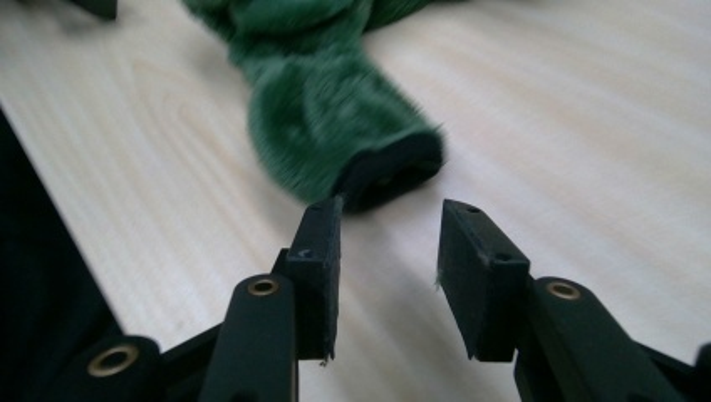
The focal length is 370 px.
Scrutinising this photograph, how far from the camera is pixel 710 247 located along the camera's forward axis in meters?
0.121

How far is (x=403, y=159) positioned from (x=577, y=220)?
6.8 cm

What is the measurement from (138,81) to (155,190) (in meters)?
0.077

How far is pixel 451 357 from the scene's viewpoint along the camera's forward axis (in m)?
0.114

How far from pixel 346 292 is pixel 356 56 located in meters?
0.109

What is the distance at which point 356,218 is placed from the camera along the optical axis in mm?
142

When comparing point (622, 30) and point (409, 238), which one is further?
point (622, 30)

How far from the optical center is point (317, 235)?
7.8 centimetres

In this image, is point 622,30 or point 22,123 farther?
point 22,123

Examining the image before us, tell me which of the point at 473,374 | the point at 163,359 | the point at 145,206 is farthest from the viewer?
the point at 145,206

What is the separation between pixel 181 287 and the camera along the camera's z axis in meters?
0.137

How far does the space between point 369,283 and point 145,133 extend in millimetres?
135

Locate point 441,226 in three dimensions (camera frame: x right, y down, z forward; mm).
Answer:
(23, 7, 95)

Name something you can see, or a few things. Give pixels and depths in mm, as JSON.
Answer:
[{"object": "green plush hand puppet", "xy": [336, 108], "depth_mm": 144}]

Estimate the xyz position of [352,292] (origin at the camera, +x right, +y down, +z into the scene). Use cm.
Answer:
(-0.1, 3.2, 12.8)

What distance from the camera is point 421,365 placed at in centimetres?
11.4

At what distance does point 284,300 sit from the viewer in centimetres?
6.4

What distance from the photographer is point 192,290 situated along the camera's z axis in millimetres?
136
